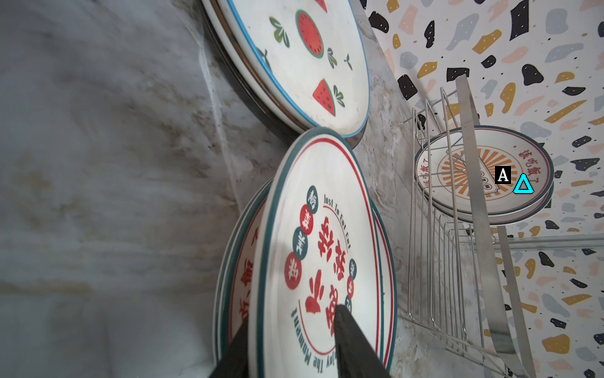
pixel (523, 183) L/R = Right
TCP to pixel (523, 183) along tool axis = 0.226 m
